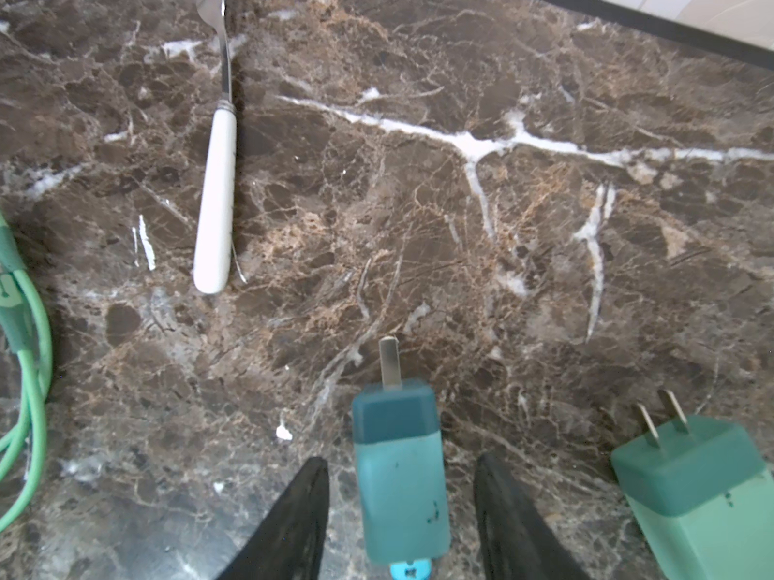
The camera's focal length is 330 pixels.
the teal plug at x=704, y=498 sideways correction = 4.0 inches right
